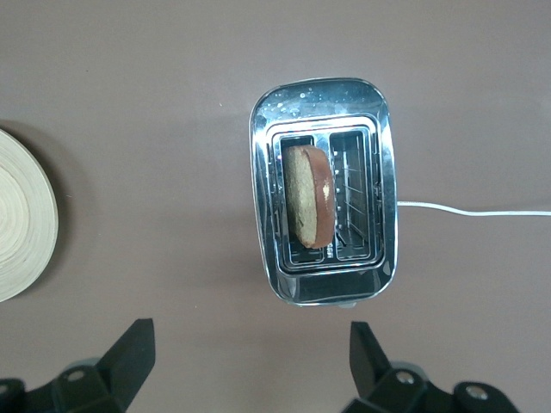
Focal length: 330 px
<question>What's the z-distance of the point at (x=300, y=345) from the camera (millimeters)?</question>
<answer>583 millimetres from the camera.</answer>
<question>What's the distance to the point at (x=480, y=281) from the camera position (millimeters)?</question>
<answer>Roughly 563 millimetres from the viewpoint.</answer>
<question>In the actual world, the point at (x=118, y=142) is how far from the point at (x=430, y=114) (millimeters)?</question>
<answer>Around 499 millimetres.</answer>
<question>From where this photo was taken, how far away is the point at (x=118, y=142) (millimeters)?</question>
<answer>I'd say 534 millimetres.</answer>
